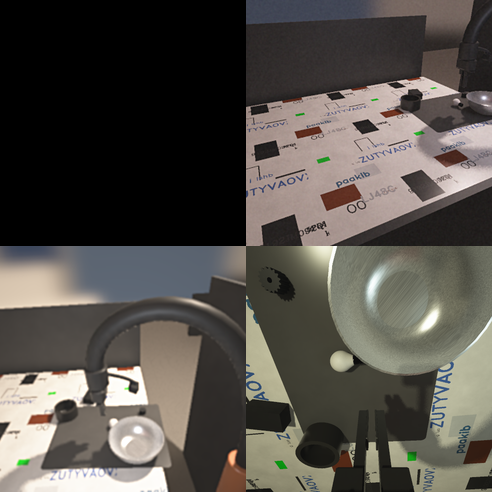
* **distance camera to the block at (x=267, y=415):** 0.25 meters
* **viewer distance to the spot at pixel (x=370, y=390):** 0.27 meters
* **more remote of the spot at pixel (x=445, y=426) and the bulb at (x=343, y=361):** The spot at pixel (x=445, y=426)
